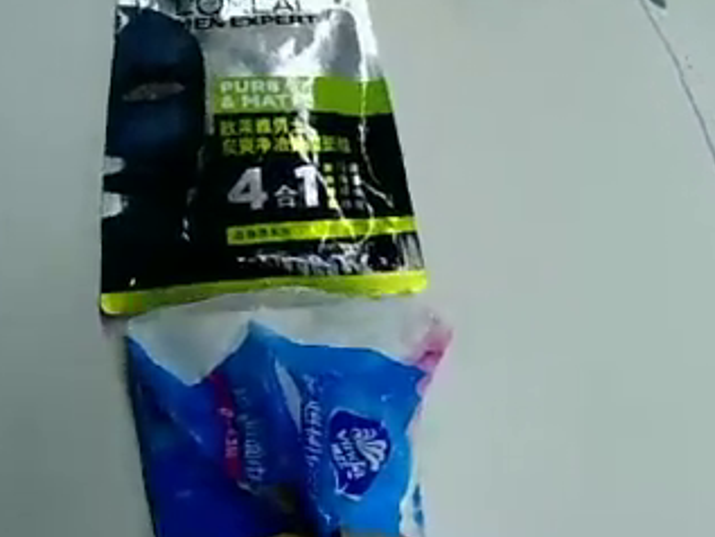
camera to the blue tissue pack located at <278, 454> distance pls 10.1 cm
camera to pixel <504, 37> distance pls 23.9 cm
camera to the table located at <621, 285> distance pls 21.7 cm
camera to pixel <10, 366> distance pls 13.7 cm
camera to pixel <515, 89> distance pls 22.9 cm
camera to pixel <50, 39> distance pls 17.2 cm
